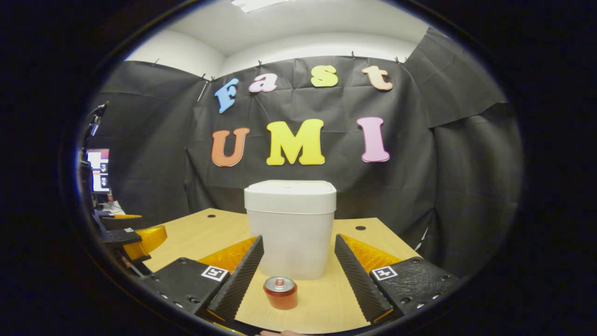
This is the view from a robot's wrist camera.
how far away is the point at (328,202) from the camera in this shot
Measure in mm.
287 millimeters
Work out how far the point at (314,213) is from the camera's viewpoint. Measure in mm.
286 millimeters
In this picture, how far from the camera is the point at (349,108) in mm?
814 millimeters
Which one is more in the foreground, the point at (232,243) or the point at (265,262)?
the point at (265,262)
